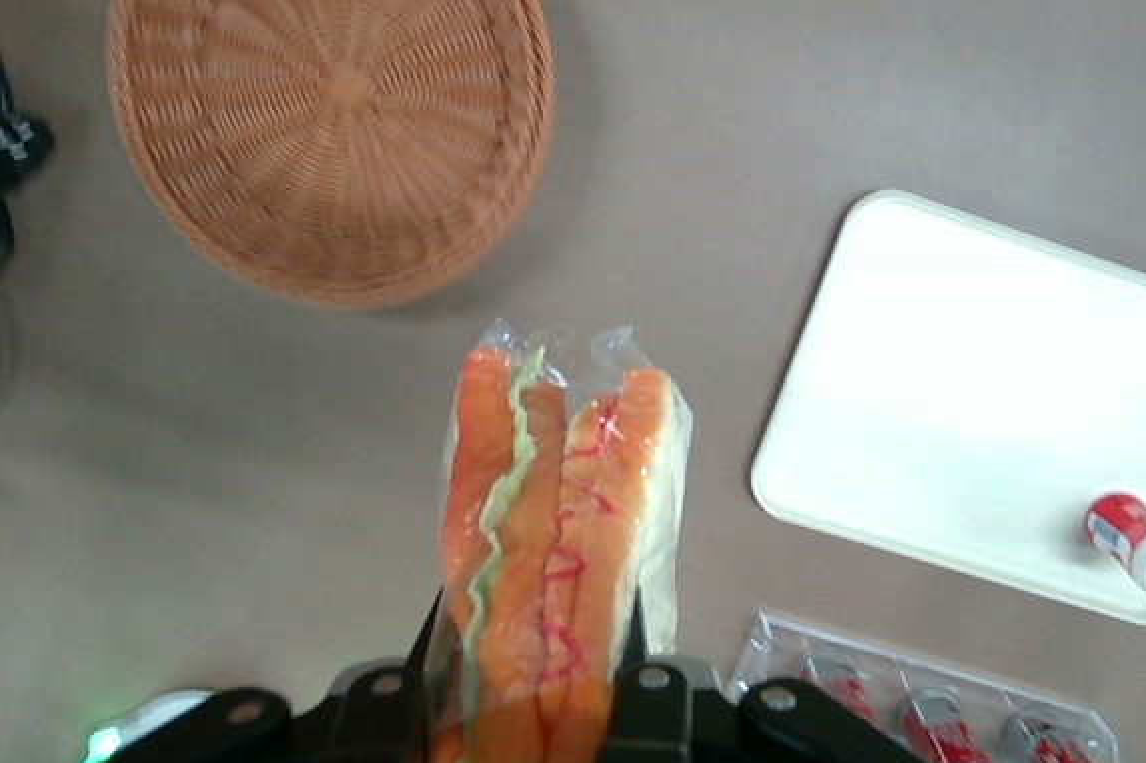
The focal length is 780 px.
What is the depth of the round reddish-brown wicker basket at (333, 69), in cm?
51.5
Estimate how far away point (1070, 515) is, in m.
0.618
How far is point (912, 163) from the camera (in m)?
0.566
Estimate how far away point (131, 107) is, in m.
0.512
